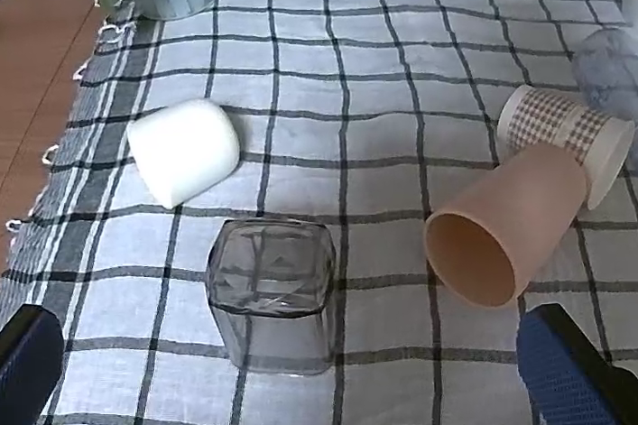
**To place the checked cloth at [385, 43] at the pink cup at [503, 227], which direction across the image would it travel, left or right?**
right

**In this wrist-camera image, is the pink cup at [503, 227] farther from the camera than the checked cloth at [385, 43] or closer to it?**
closer

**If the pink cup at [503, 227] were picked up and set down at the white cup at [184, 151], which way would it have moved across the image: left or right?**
left

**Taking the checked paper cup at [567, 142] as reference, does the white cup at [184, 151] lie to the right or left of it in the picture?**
left

